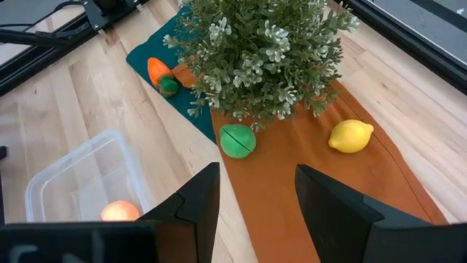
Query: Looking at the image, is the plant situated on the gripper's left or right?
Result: I'd say right.
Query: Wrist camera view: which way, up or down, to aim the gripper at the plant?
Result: Move up in the image.
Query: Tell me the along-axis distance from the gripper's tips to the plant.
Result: About 129 millimetres.
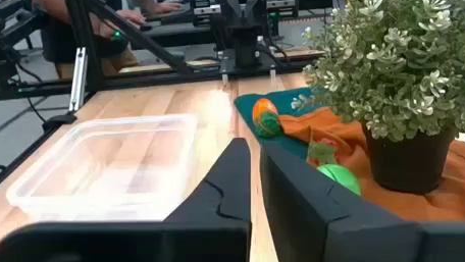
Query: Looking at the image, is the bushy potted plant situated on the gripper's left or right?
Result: I'd say right.
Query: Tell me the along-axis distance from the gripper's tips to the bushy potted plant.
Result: About 155 millimetres.
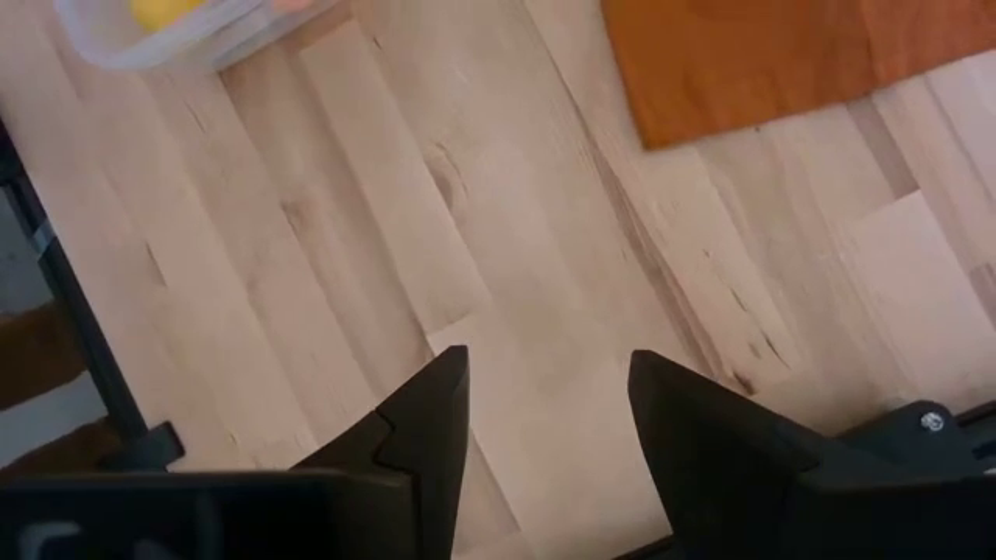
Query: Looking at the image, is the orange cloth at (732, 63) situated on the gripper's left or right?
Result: I'd say right.
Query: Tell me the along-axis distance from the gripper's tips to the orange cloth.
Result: About 202 millimetres.
